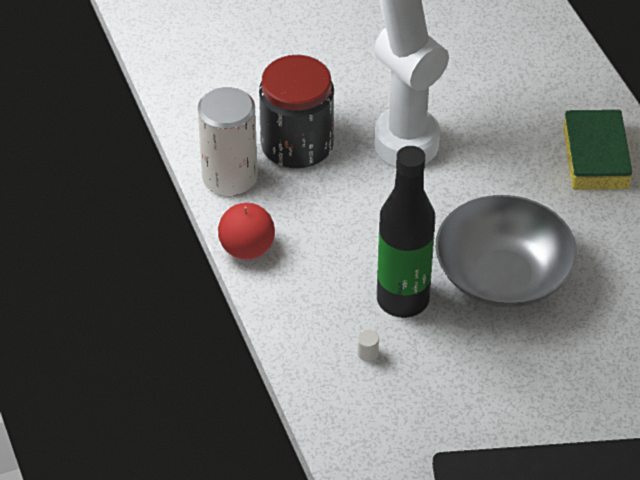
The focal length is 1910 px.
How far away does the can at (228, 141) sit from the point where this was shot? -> Approx. 2.16 m.
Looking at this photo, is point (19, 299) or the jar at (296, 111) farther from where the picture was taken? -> Point (19, 299).
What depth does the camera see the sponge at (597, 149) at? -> Approx. 2.25 m.
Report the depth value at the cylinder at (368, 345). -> Approx. 2.06 m.
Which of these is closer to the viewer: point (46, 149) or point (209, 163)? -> Point (209, 163).
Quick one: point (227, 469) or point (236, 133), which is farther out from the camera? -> Point (227, 469).
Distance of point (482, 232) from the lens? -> Approx. 2.18 m.
